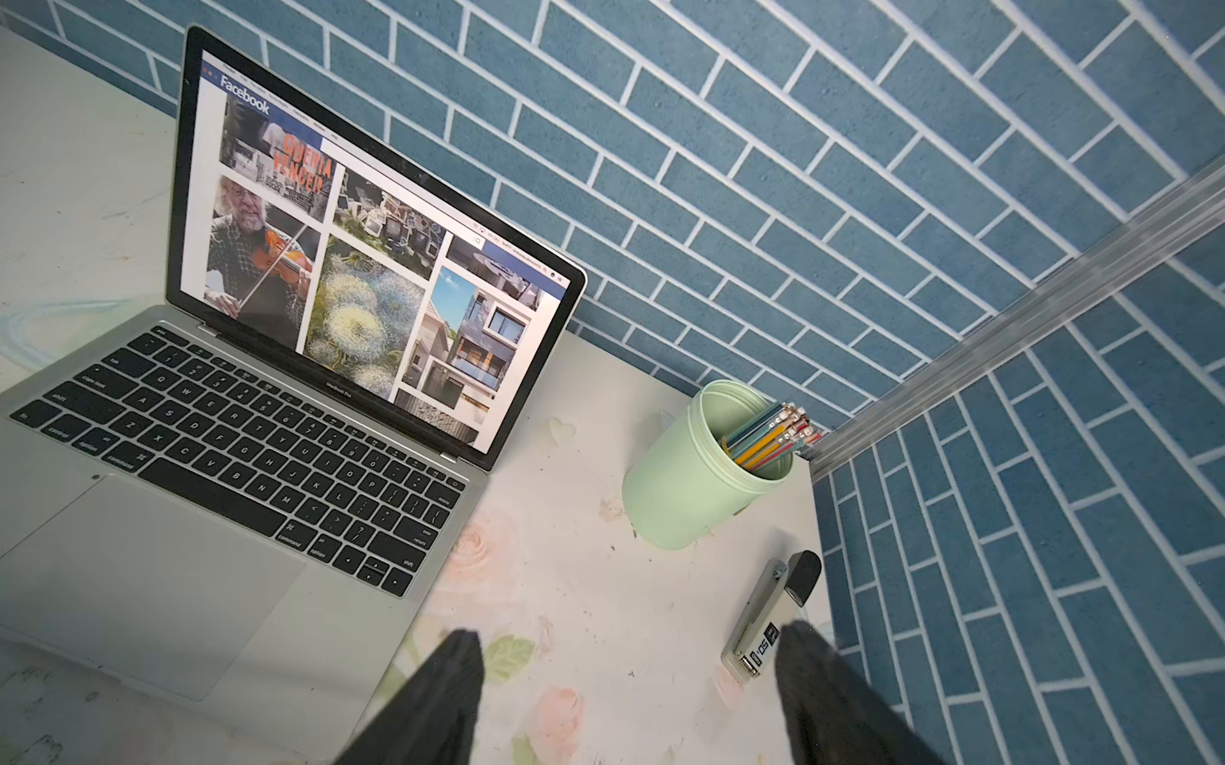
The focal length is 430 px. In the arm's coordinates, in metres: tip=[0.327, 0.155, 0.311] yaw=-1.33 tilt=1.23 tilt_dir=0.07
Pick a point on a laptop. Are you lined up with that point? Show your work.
Laptop: pixel (167, 562)
Spot straight below the gripper: (435, 749)
Error right in the image: about -0.197 m
Error up in the image: about 0.083 m
Image right, in the arm's axes = (cos(yaw), sin(yaw)) = (cos(-1.33), sin(-1.33)) = (0.238, -0.971)
Image up, in the arm's axes = (-sin(yaw), cos(yaw)) = (0.971, 0.238)
Move = error right * image right + error up * image up = -0.197 * (0.238, -0.971) + 0.083 * (0.971, 0.238) = (0.034, 0.211) m
Target = tip + move = (0.327, 0.155) + (0.034, 0.211) = (0.361, 0.366) m
Distance to move = sqrt(0.034^2 + 0.211^2) = 0.214 m
Lined up (within 0.02 m)? 0.214 >= 0.02, so no
